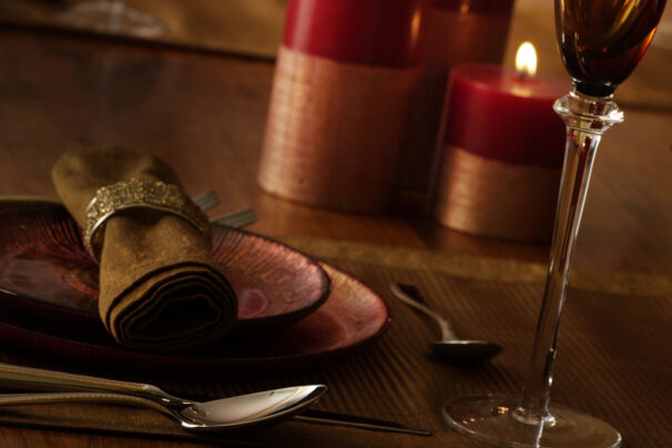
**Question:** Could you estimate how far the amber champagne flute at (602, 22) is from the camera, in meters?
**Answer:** Around 0.809 m.

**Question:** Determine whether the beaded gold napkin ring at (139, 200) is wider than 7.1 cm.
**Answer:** no

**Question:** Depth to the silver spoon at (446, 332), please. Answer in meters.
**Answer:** Roughly 0.878 m from the viewpoint.

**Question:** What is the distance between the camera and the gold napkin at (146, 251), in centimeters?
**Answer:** I'd say 81.4 cm.

